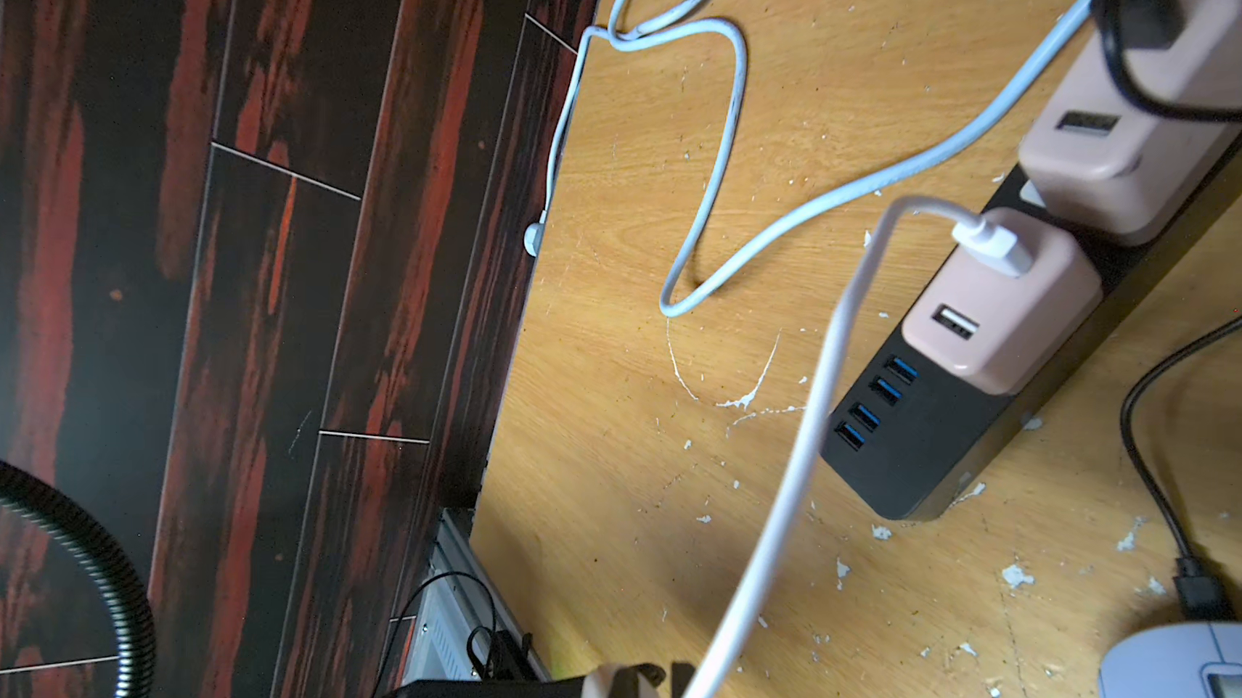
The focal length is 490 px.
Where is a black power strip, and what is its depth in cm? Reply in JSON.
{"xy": [938, 442], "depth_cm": 17.5}
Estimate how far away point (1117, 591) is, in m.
0.159
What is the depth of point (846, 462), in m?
0.198
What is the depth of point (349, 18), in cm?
43.4
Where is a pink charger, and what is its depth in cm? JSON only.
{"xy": [999, 315], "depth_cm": 13.1}
